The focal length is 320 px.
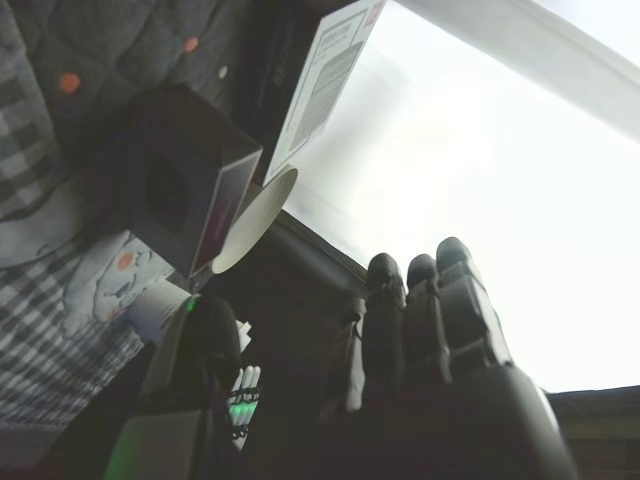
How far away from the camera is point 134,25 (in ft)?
0.363

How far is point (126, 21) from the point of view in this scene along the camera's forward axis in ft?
0.353

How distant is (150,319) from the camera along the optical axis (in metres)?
0.289

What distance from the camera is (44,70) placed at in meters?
0.097

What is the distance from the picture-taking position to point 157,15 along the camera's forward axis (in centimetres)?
11.5

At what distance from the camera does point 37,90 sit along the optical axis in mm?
99

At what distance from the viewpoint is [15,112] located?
0.319ft

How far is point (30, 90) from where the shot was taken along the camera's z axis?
3.82 inches
